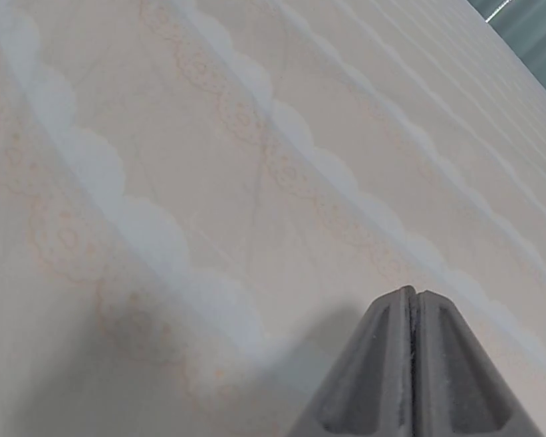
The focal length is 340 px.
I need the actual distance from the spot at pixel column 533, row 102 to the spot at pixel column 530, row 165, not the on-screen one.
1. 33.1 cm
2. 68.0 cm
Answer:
1.
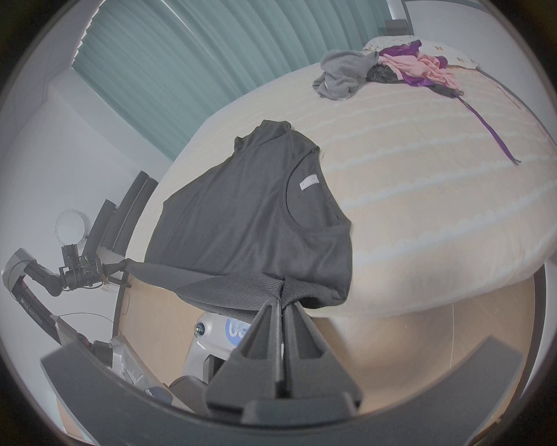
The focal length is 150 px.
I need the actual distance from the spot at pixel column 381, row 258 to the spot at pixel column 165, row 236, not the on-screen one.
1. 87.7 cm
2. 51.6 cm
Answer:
2.
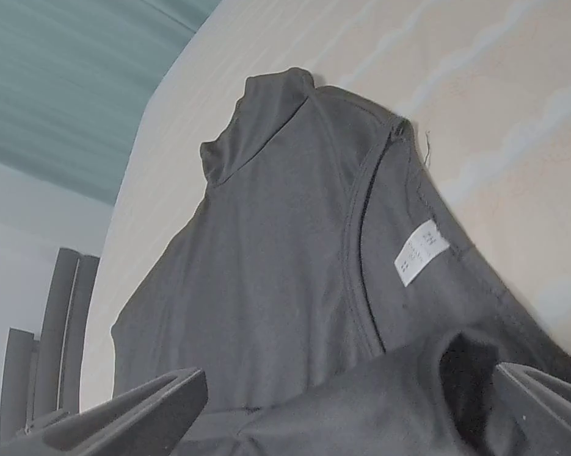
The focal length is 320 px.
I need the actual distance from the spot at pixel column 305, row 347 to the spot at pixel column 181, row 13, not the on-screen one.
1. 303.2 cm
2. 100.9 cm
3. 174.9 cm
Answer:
3.
